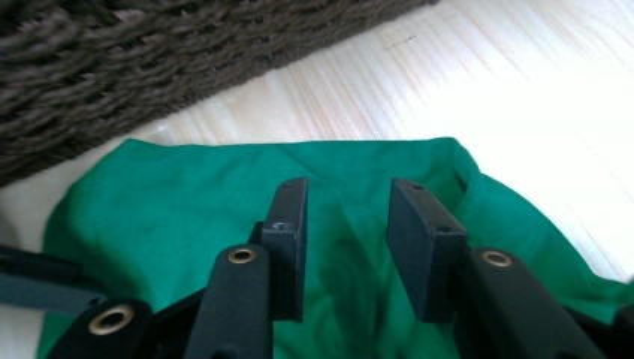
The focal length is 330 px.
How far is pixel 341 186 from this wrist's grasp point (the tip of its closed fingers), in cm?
2.4

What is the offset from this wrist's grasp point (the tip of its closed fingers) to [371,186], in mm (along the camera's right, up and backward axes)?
(14, 4, -25)

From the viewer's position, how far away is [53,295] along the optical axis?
0.103 metres

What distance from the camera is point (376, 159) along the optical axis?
0.463ft

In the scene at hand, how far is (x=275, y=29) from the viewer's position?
0.135 metres

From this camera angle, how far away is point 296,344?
11.6 cm

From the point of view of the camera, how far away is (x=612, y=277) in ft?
0.416

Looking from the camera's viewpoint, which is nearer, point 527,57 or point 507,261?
point 507,261

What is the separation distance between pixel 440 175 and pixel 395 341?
68 mm

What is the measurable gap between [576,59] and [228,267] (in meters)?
0.189

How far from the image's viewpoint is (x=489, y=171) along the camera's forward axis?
5.58 inches

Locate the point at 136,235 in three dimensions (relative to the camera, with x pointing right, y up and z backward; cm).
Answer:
(-7.1, -2.2, -12.8)

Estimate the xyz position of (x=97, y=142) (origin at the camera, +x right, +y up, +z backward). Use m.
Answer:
(-0.100, 0.017, -0.147)

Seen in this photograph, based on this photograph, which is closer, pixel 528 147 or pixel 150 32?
pixel 150 32

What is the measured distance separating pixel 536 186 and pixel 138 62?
0.167m

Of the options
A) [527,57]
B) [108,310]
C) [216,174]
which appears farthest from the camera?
[527,57]

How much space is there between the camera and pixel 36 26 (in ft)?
0.309

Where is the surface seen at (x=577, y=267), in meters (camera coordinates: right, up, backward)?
(0.080, -0.027, -0.099)

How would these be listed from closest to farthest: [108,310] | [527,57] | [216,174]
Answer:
[108,310], [216,174], [527,57]

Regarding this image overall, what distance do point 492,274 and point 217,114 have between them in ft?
0.436

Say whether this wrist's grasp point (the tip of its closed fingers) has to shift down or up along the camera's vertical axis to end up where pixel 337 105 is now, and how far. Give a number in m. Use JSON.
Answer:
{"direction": "up", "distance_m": 0.042}

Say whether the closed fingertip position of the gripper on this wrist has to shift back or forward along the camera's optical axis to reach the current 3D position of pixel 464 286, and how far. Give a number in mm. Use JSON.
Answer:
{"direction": "back", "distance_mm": 48}

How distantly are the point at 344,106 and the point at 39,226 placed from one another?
14.5 centimetres

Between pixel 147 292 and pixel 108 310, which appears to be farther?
pixel 147 292

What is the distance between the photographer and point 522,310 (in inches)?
2.06

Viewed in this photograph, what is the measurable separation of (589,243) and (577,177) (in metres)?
0.028

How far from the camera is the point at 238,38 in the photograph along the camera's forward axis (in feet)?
0.432
